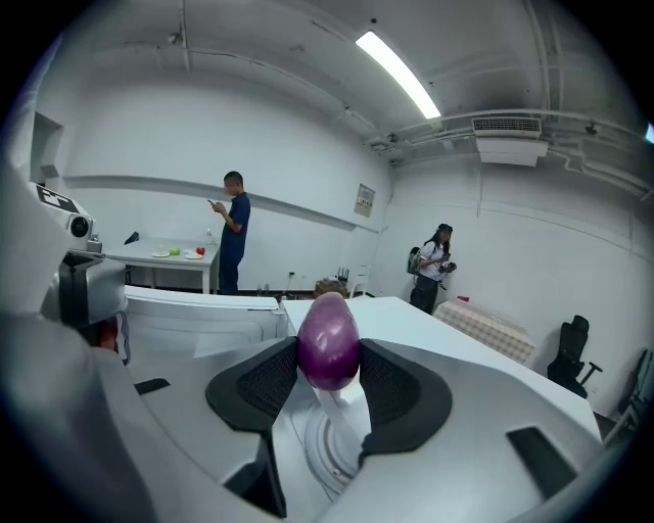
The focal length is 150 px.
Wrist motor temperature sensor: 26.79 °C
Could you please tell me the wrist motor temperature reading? 26.79 °C
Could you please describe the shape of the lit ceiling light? The ceiling light is a long, narrow strip.
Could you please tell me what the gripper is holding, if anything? A shiny purple eggplant
I'd like the distance from the camera to the spot at pixel x=199, y=185. Measure in m. 1.5
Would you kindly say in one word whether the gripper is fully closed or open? Open
